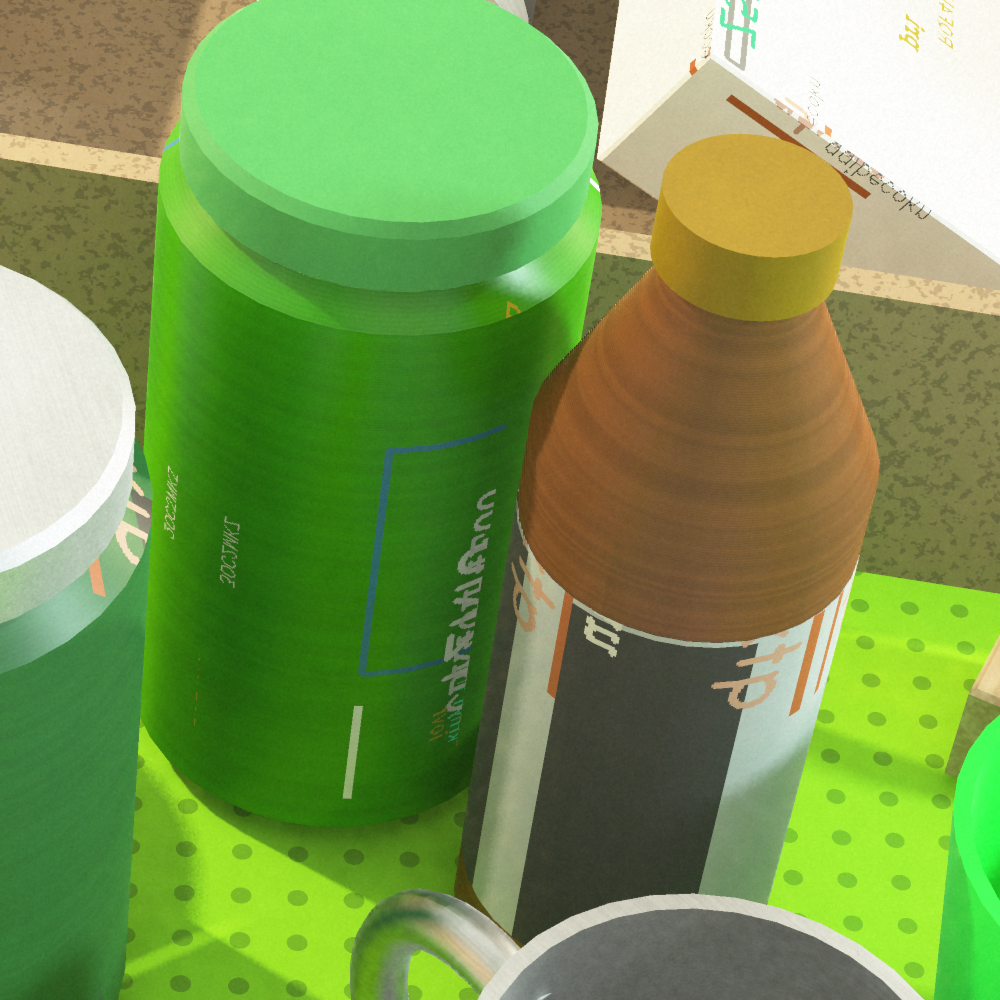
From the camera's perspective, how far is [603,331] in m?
0.56

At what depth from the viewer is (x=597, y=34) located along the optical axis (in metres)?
0.85

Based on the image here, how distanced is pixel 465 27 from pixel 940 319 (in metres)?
0.13

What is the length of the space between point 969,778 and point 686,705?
0.05 meters

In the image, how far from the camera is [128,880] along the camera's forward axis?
23.66 inches

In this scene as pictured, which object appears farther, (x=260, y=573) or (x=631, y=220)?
(x=631, y=220)

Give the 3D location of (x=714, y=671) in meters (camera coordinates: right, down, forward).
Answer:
(0.035, 0.028, 0.566)

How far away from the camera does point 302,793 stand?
0.65 m

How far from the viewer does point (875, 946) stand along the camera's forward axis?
654 mm

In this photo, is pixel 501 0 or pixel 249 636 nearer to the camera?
pixel 249 636

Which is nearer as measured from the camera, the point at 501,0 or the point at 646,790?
the point at 646,790

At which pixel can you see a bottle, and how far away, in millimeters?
(677, 560), 549 millimeters

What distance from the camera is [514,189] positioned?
56.4 centimetres

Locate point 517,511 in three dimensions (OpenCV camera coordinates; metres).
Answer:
(0.003, 0.002, 0.578)

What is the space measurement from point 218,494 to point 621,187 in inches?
9.02

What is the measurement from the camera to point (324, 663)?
24.42 inches

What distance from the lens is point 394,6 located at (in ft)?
1.96

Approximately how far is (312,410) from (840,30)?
0.733 feet
